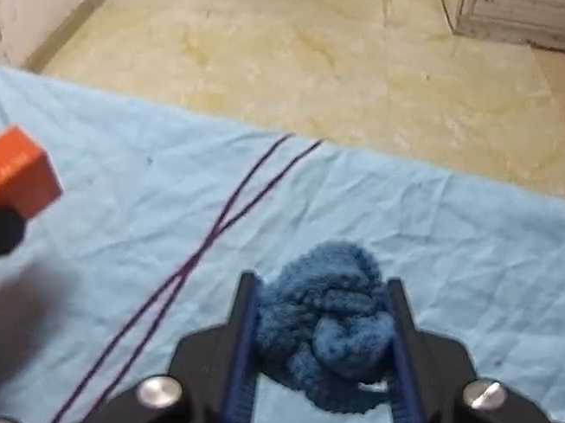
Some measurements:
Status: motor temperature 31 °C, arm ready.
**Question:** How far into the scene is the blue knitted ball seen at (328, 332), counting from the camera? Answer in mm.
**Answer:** 93

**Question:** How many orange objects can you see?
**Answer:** Just one

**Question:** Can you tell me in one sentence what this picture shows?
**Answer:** A gripper holds a fuzzy blue bundle above a wrinkled light blue cloth crossed by dark purple strands, with an orange object at the left and a yellowish marbled floor beyond.

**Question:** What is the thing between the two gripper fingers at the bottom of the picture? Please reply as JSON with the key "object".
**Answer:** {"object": "fuzzy blue knotted ball"}

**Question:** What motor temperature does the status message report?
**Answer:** 31 °C

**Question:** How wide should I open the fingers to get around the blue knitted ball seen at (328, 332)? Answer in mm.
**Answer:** 26

